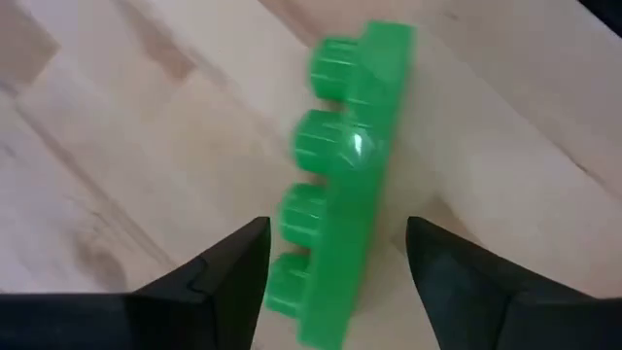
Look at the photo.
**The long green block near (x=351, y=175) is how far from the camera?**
The depth is 11 cm.

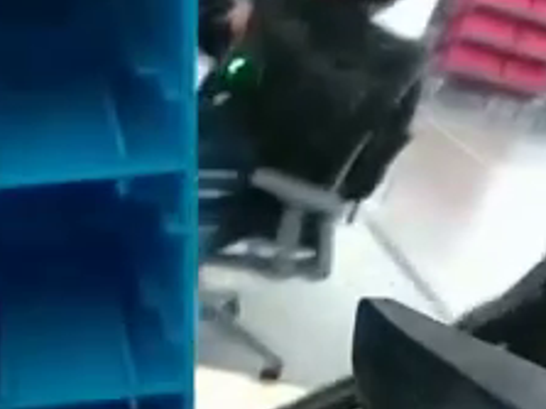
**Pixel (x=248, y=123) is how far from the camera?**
The depth is 197 cm.

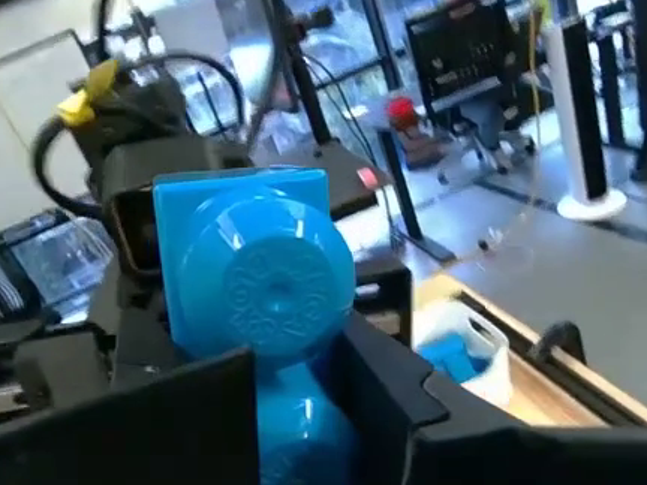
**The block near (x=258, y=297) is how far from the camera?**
The depth is 8 cm.

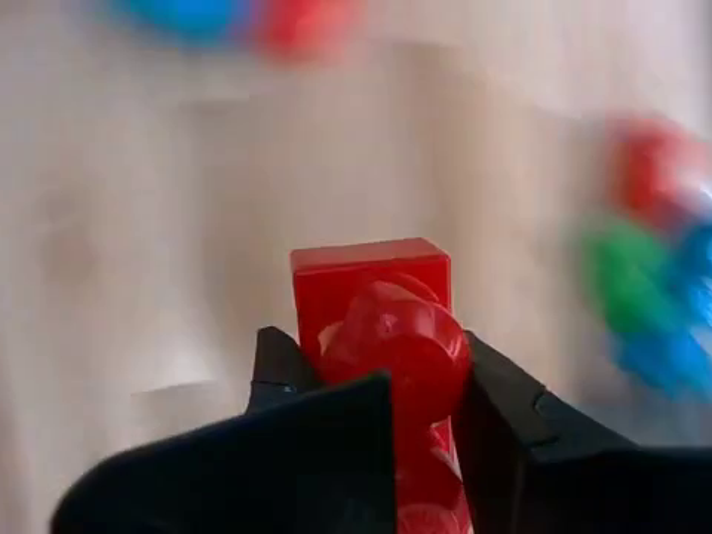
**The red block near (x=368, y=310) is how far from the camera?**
The depth is 9 cm.

